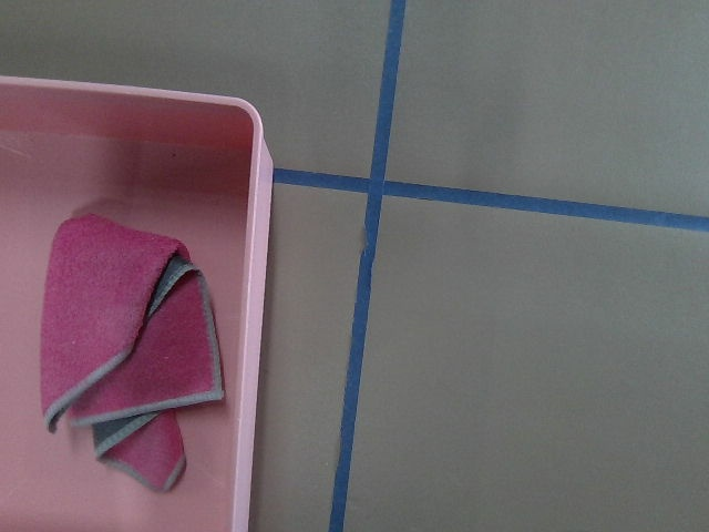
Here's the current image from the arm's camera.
(1) depth of the cloth at (122, 343)
Report lengths in inches. Format: JSON
Solution: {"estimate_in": 12.7}
(2) Which one is farther, camera-wise: the surface at (379, 203) or the surface at (149, 112)? Format: JSON
Solution: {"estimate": "surface at (379, 203)"}
(3) Distance from the surface at (628, 304) to the cloth at (122, 343) in inches? Format: JSON
Solution: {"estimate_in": 13.6}
(4) Guess how far the surface at (585, 378) is from the lens. Report lengths in inches. Format: JSON
Solution: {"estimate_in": 14.5}
(5) More than 10 in between the camera and the surface at (578, 110)? Format: JSON
Solution: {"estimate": true}
(6) What's the camera's distance to the surface at (242, 224) in inches? Format: JSON
Solution: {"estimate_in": 14.1}
